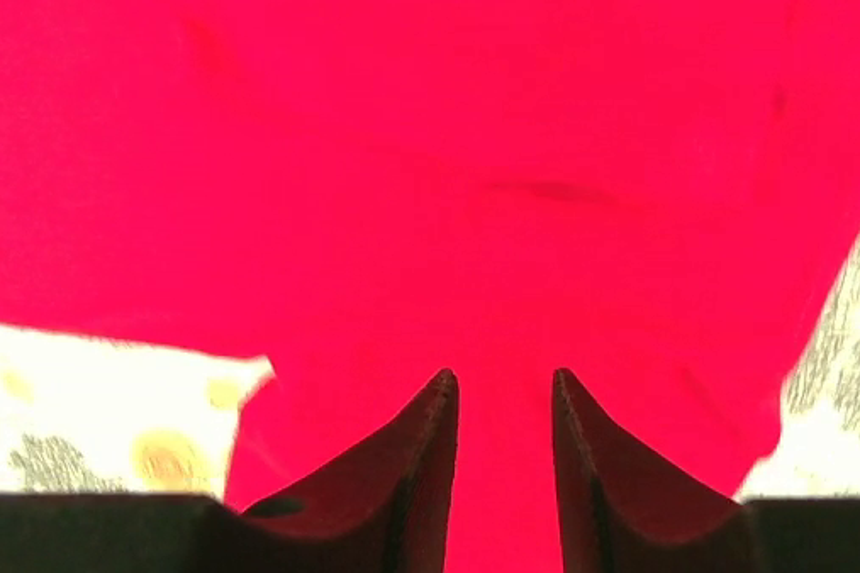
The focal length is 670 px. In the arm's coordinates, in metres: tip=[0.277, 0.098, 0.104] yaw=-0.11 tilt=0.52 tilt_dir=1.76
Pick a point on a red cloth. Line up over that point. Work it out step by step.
Red cloth: at (382, 134)
Spot straight below the gripper: (550, 254)
Error right in the picture ≈ -0.058 m
Error up in the picture ≈ 0.041 m
Picture right, in the arm's axes = (cos(yaw), sin(yaw)) = (cos(-0.11), sin(-0.11)) = (0.994, -0.110)
Picture up, in the arm's axes = (-sin(yaw), cos(yaw)) = (0.110, 0.994)
Move = error right × picture right + error up × picture up = -0.058 × (0.994, -0.110) + 0.041 × (0.110, 0.994) = (-0.053, 0.047) m
Goal = tip + move = (0.277, 0.098) + (-0.053, 0.047) = (0.224, 0.145) m
Distance to move = √((-0.053)² + 0.047²) = 0.071 m
Lined up before moving (within 0.02 m)? 0.071 ≥ 0.02, so no
